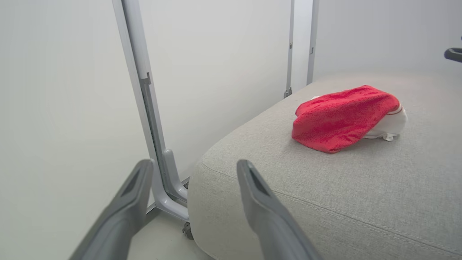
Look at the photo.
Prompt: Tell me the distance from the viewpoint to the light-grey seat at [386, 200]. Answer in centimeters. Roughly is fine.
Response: 28 centimeters.

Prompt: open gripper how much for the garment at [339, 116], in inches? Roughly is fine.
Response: 4 inches.

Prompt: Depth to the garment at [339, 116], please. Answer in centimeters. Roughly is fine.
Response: 36 centimeters.

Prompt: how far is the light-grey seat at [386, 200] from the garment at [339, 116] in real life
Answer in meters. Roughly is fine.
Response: 0.15 meters.

